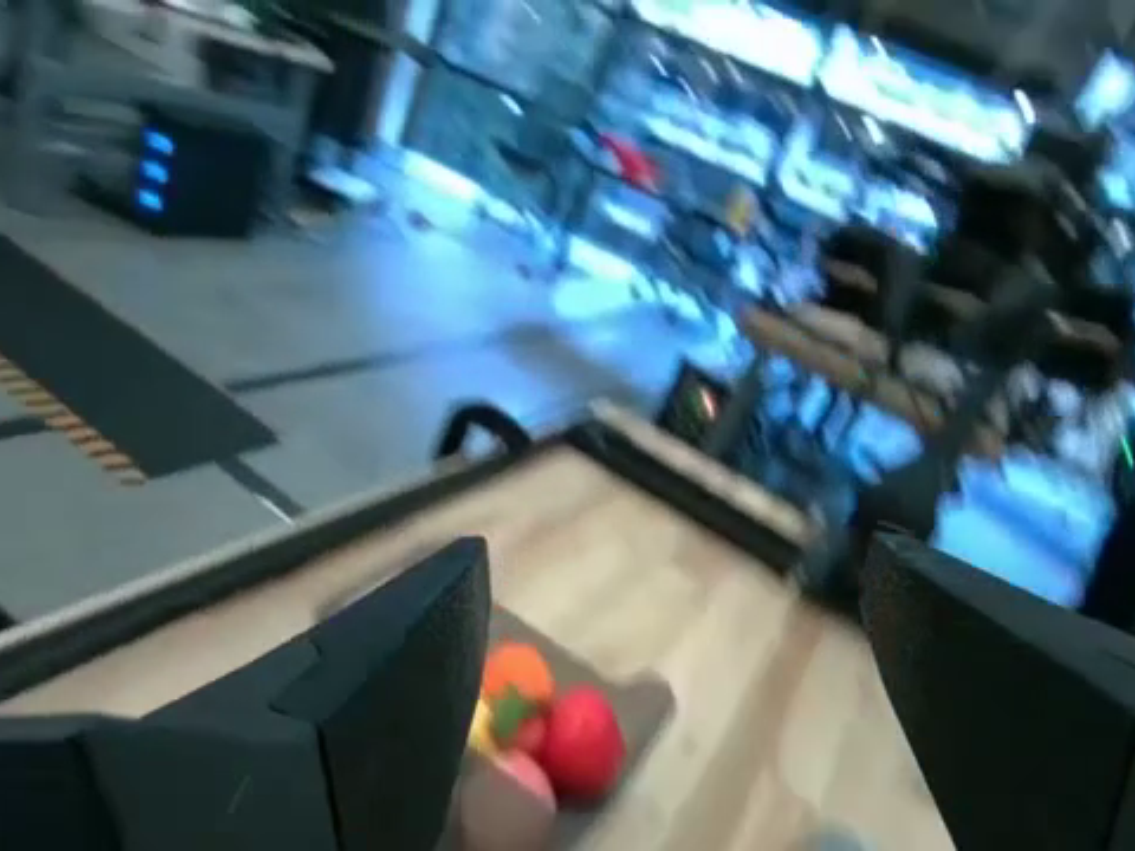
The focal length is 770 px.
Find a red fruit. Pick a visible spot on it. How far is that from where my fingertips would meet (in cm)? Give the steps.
Where the fingertips would meet: at (672, 566), depth ≈ 11.0 cm
Red fruit: at (580, 755), depth ≈ 44.4 cm
Ahead = object depth - fingertip depth = 44.4 - 11.0 = 33.4 cm
Right of the fingertips ≈ -2.2 cm
Down from the fingertips ≈ 16.8 cm
Total distance = sqrt(ahead^2 + right^2 + down^2) = sqrt(33.4^2 + (-2.2)^2 + 16.8^2) = 37.5 cm
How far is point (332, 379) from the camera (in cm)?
285.2
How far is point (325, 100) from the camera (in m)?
4.223
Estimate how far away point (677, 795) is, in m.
0.517
